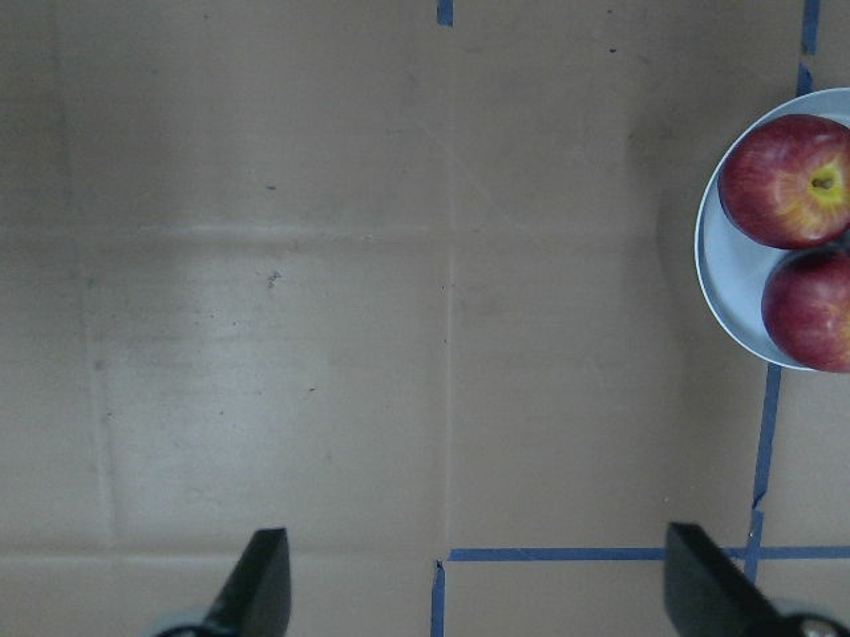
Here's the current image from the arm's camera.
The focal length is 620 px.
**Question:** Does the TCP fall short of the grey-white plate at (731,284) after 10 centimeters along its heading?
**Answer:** yes

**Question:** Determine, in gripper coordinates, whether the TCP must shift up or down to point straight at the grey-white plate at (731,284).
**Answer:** up

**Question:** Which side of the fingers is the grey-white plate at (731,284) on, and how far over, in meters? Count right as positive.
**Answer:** 0.189

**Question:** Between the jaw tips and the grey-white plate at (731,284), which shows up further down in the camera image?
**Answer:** the jaw tips

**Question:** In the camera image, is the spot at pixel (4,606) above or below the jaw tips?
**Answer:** below

